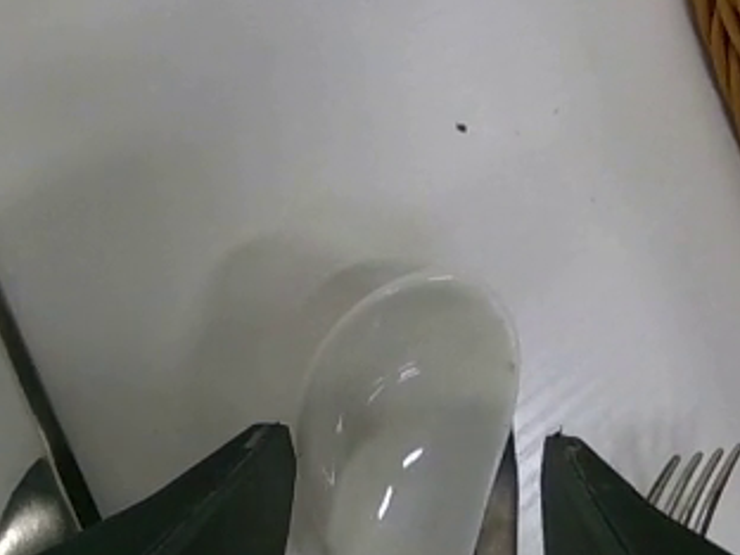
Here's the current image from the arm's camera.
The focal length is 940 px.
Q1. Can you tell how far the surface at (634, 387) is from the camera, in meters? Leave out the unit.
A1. 0.202

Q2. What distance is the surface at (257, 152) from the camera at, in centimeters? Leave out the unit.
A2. 16.7

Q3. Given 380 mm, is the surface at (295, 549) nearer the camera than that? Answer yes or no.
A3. Yes.

